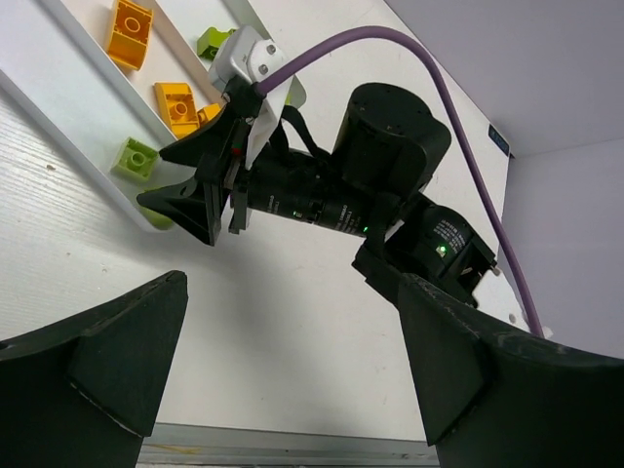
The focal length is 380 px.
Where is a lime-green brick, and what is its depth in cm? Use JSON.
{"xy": [135, 163], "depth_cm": 36.7}
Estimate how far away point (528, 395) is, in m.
0.06
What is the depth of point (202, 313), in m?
0.43
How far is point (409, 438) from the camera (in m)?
0.65
